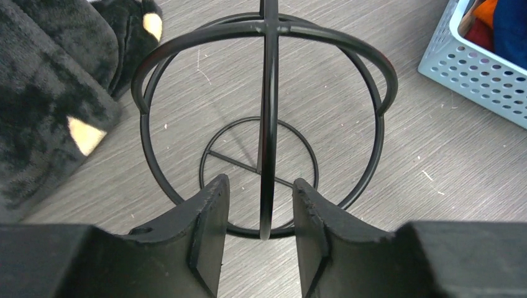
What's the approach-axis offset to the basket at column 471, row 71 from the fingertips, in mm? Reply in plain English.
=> Along the gripper's pointing direction, the basket at column 471, row 71 lies ahead of the fingertips by 203 millimeters.
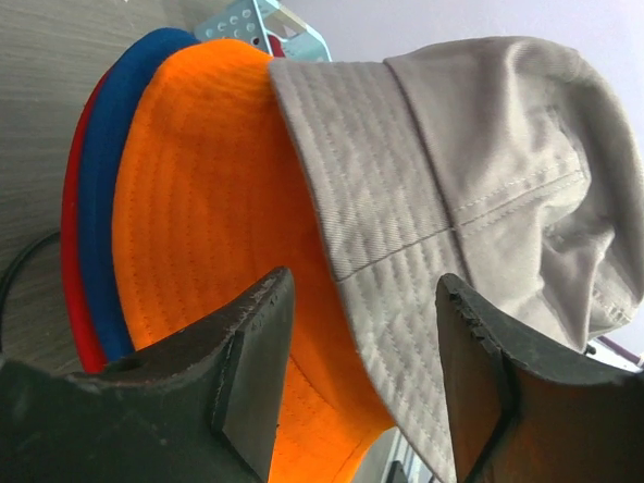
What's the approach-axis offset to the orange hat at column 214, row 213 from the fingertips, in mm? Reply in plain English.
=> Along the gripper's pointing direction, the orange hat at column 214, row 213 lies ahead of the fingertips by 37 millimeters.
